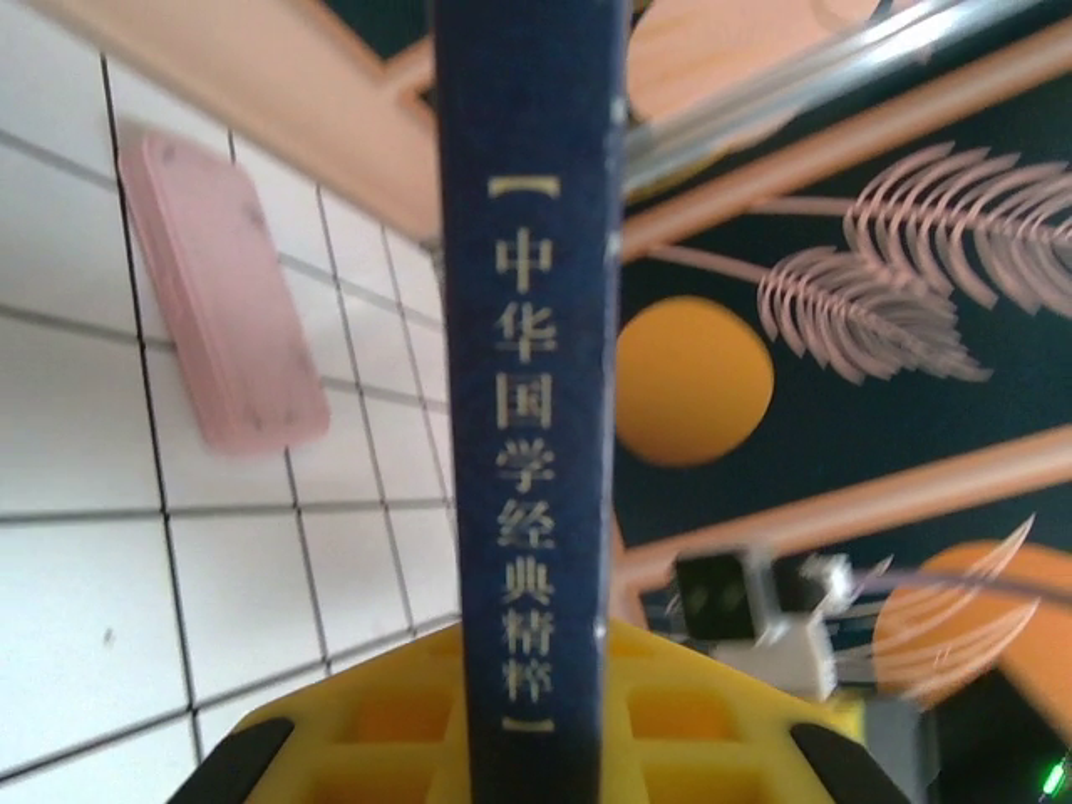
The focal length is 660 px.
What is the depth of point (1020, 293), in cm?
59.7
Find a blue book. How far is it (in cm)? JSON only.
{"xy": [530, 74], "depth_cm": 4.2}
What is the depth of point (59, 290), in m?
0.335
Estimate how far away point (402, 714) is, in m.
0.072
